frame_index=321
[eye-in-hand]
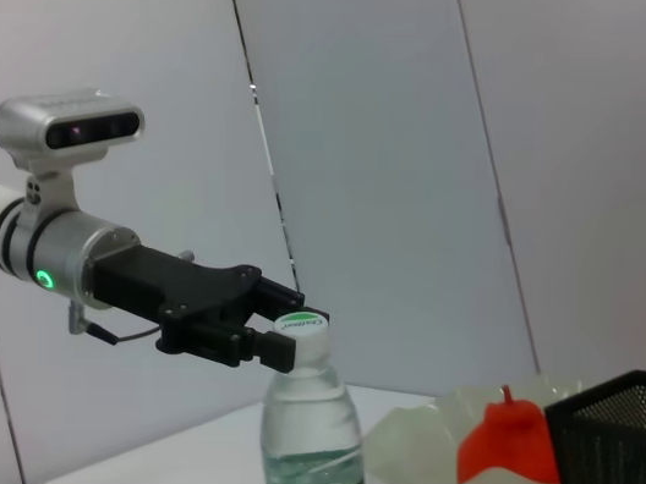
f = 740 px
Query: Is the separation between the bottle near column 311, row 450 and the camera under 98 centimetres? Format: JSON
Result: {"answer": true}
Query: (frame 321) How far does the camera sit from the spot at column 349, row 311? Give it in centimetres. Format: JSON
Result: {"answer_cm": 99.3}
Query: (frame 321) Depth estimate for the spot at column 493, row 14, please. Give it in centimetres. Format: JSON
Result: {"answer_cm": 69.5}
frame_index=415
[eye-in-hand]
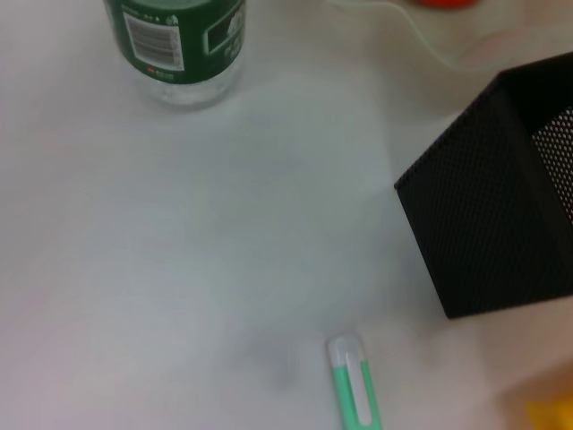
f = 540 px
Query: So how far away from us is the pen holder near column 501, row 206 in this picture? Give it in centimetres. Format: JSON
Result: {"answer_cm": 19.1}
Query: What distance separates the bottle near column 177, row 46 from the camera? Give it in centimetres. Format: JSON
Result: {"answer_cm": 21.5}
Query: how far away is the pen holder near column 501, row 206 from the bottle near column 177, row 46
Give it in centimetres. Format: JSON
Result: {"answer_cm": 13.7}
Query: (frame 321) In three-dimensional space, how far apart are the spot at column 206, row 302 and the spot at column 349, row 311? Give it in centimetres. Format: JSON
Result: {"answer_cm": 56.0}
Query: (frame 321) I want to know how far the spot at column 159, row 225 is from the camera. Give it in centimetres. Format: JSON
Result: {"answer_cm": 98.4}
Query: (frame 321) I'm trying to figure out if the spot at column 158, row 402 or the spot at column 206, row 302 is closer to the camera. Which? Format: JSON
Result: {"answer": "spot at column 206, row 302"}
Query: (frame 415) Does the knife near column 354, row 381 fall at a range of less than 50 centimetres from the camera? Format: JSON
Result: {"answer": true}
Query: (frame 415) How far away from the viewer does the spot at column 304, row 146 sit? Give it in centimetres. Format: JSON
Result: {"answer_cm": 27.5}
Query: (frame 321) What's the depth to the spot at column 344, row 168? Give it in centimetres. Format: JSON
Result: {"answer_cm": 93.4}
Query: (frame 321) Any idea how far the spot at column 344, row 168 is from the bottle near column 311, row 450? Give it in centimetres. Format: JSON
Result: {"answer_cm": 54.5}
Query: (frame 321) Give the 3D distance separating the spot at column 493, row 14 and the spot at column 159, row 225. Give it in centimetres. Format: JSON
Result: {"answer_cm": 51.2}
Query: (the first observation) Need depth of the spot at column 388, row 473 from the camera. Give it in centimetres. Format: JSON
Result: {"answer_cm": 55.7}
